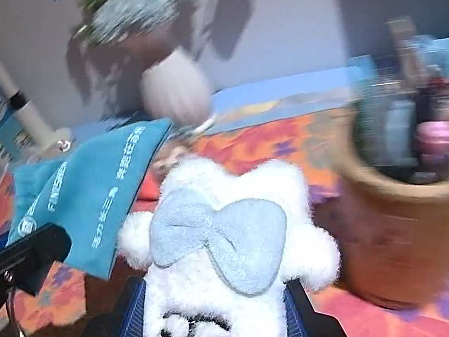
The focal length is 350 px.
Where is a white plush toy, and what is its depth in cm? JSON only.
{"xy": [227, 248], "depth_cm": 10.6}
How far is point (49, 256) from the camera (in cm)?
15.5
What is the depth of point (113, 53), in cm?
56.9
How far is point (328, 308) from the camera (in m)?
0.24
